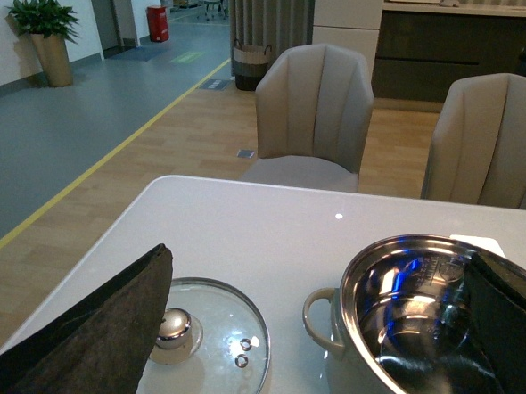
How far must the arm move sideways so the gripper is aligned with the lid located at (230, 357)?
8 cm to the left.
How far must the arm move sideways so the gripper is aligned with the pot located at (403, 340)?
13 cm to the right.
From the wrist camera's point of view, how high or low is the pot located at (403, 340) relative to the gripper's aim?
30 cm down.
Would the pot located at (403, 340) remain out ahead of the end effector after it moves 40 cm forward? (Y/N)
N.
